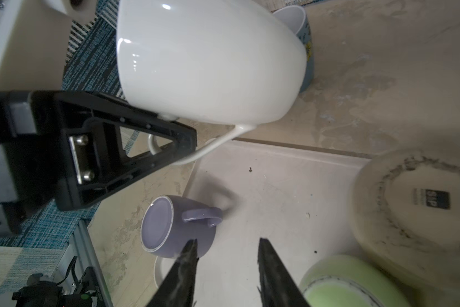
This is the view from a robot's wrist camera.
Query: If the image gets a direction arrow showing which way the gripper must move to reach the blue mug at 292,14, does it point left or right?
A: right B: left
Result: A
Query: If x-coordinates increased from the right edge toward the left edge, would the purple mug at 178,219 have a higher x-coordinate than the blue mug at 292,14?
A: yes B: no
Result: A
